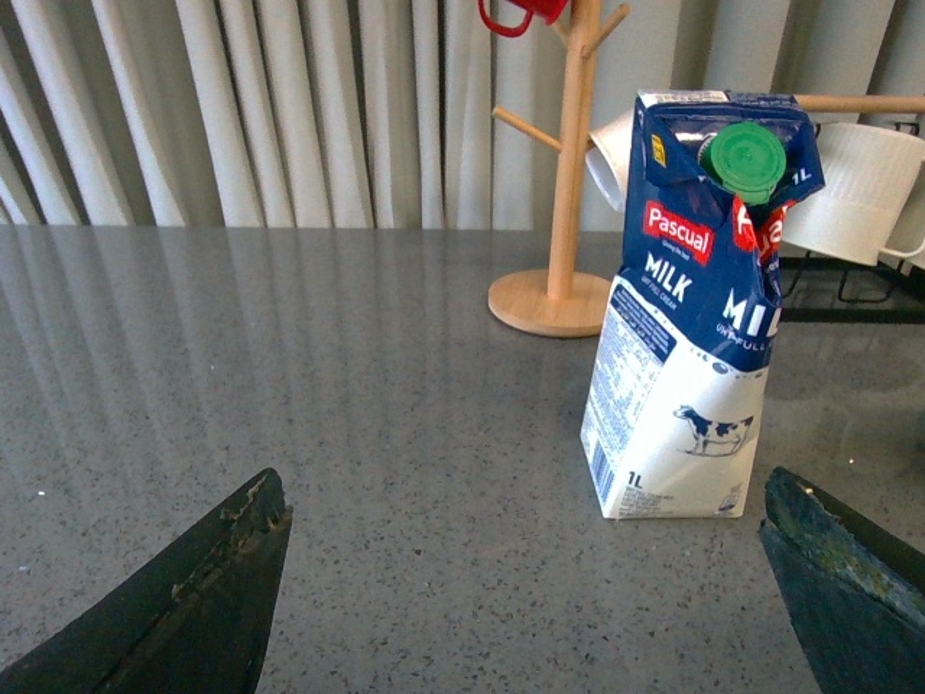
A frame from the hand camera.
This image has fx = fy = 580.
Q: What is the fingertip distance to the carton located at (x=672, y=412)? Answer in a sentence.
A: Measured at the fingertips, my distance to the carton located at (x=672, y=412) is 17.5 cm.
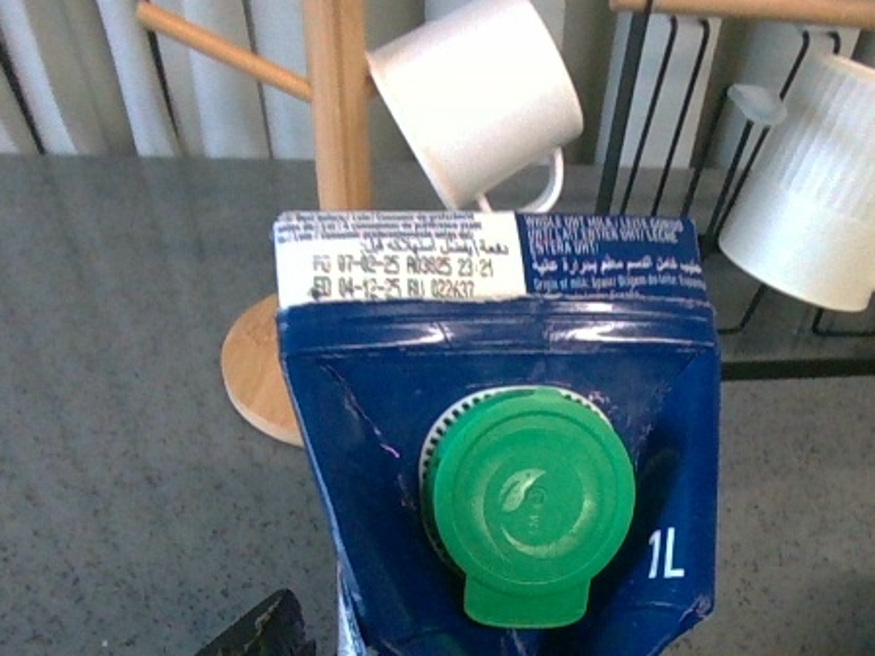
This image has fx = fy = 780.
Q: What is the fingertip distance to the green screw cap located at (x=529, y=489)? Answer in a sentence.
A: Measured at the fingertips, my distance to the green screw cap located at (x=529, y=489) is 1.9 cm.
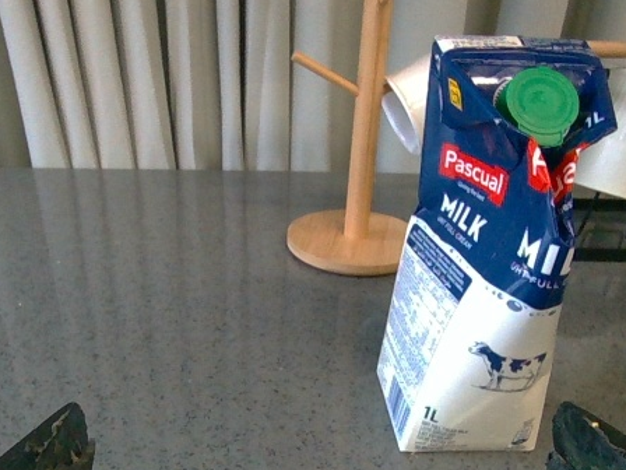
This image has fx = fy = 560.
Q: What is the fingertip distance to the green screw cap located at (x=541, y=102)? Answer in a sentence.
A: Measured at the fingertips, my distance to the green screw cap located at (x=541, y=102) is 18.6 cm.
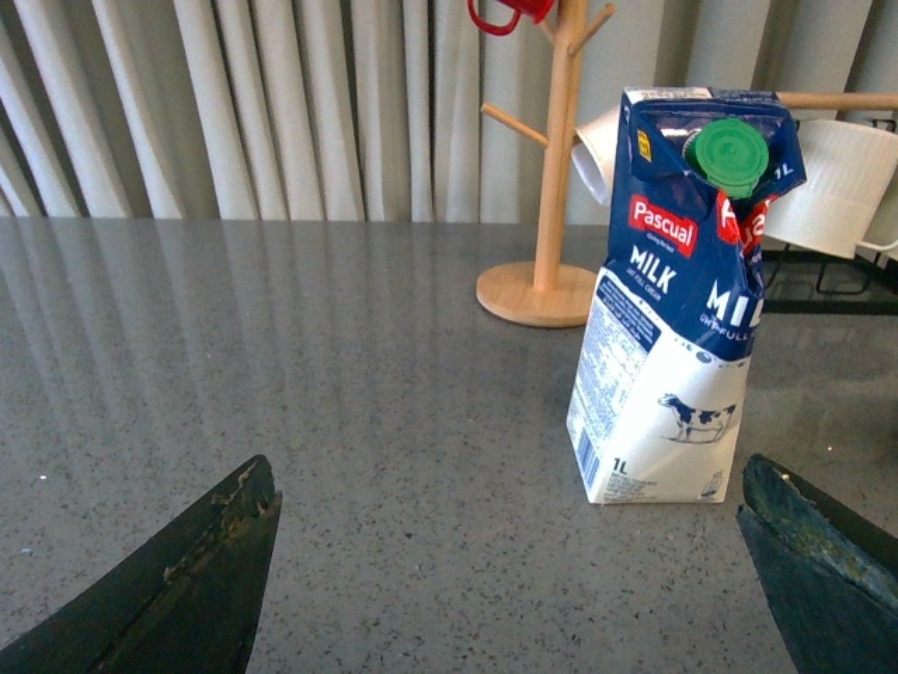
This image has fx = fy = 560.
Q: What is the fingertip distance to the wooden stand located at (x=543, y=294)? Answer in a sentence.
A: Measured at the fingertips, my distance to the wooden stand located at (x=543, y=294) is 41.7 cm.
